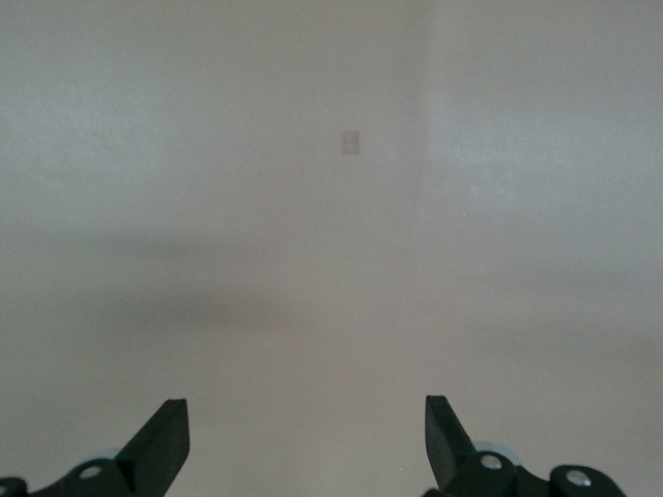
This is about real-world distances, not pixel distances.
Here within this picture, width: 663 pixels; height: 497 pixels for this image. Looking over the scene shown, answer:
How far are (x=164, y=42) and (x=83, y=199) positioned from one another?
0.734 feet

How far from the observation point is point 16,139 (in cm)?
50.4

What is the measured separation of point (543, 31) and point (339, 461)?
25.04 inches

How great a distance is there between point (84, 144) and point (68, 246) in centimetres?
13.6

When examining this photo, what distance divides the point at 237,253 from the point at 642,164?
54.0cm

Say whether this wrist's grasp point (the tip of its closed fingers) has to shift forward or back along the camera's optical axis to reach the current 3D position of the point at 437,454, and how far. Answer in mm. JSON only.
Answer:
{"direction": "back", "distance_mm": 34}

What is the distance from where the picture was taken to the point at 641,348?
558mm

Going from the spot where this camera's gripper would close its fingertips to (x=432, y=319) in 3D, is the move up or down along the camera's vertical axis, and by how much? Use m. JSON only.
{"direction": "down", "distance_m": 0.029}

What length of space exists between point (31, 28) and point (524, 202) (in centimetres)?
65.0

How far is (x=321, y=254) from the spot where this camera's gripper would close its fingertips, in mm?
374

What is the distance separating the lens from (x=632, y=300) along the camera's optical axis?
54.6cm

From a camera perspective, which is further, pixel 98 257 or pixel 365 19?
pixel 98 257

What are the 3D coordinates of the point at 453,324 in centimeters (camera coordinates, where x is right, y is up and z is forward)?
(16.3, -9.8, 55.1)

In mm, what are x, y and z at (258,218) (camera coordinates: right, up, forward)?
(-99, 44, 524)

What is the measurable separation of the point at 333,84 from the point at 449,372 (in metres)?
0.42

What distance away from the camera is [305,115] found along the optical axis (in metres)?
0.50

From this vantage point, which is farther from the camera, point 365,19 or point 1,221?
point 1,221

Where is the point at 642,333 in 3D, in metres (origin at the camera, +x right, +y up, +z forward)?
(0.429, -0.113, 0.554)

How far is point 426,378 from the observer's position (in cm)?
56.4

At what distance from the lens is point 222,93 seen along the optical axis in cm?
49.7

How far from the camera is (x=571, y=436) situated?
0.58m

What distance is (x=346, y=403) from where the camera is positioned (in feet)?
1.87

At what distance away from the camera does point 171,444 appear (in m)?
0.14

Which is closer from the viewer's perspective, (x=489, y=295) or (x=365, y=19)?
(x=365, y=19)

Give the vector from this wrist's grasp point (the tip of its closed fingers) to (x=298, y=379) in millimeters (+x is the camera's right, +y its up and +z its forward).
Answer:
(-40, -115, 399)
